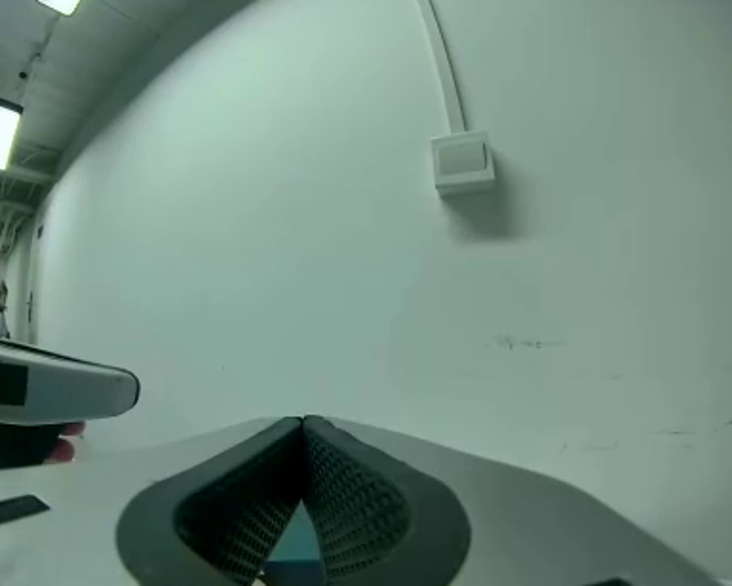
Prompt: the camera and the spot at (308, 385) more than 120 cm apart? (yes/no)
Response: No

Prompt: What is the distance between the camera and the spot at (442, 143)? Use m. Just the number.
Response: 0.41

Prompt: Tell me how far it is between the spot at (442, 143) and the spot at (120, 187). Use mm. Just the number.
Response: 1320

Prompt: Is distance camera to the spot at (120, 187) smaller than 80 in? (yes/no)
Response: Yes

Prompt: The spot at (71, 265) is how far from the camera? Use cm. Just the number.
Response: 118

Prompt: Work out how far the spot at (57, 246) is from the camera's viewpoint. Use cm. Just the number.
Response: 139

